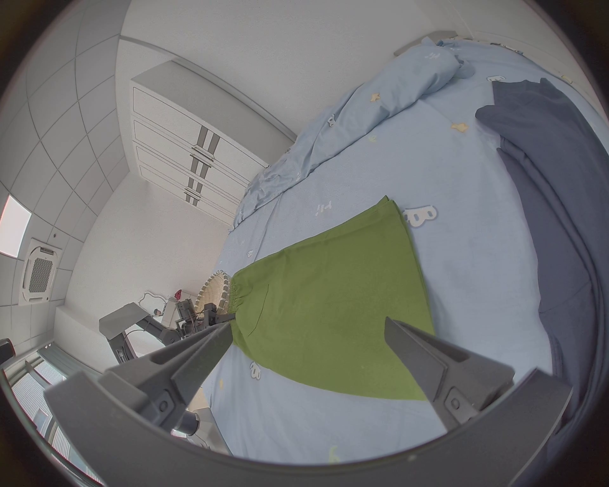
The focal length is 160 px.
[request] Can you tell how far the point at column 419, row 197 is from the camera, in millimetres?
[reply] I'd estimate 207 mm.
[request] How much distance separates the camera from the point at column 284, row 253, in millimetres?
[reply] Roughly 362 mm from the viewpoint.
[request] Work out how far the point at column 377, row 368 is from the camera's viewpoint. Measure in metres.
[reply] Approximately 0.129 m.
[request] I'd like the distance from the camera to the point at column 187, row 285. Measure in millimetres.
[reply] Roughly 2747 mm.
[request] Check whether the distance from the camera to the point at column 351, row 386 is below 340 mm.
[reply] yep
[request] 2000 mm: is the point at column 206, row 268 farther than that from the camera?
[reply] yep
